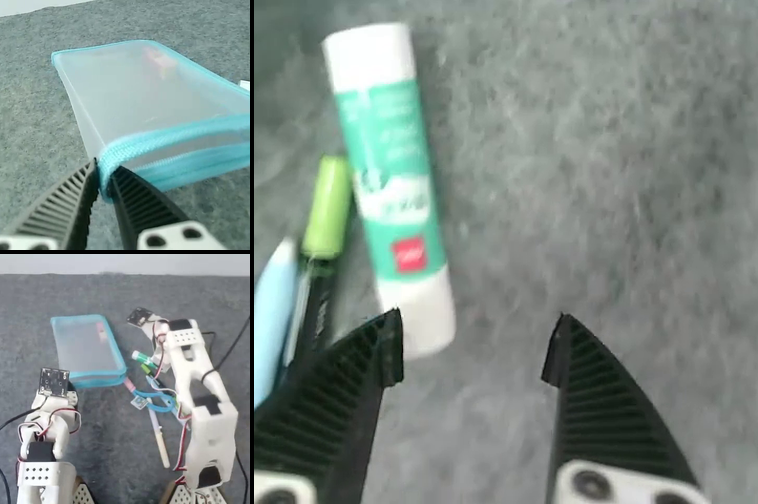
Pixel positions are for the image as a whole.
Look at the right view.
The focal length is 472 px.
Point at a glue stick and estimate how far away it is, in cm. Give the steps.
Pixel: (387, 201)
Edges: (363, 27), (429, 354)
Size in pixels = sqrt((429 - 363)**2 + (354 - 27)**2) = 334 px
Actual size ~ 8.4 cm
Distance from the camera = focal length * actual size / size in pixels = 472 * 8.4 / 334 = 11.9 cm
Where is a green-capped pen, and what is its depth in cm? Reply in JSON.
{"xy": [324, 210], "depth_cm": 12.5}
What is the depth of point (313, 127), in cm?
12.6
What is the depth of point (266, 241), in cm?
13.4
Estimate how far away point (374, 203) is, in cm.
11.8
